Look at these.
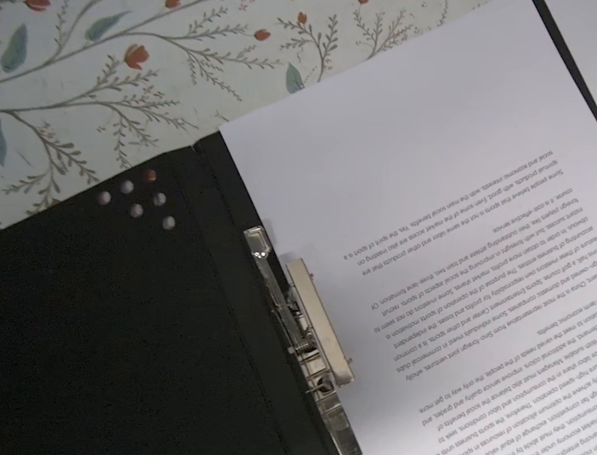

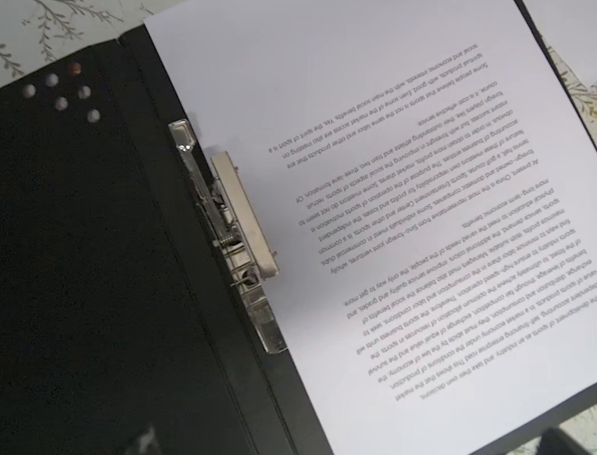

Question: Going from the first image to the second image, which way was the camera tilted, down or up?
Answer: Down

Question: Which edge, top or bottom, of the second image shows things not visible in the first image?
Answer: Bottom

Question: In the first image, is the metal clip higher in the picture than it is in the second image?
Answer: No

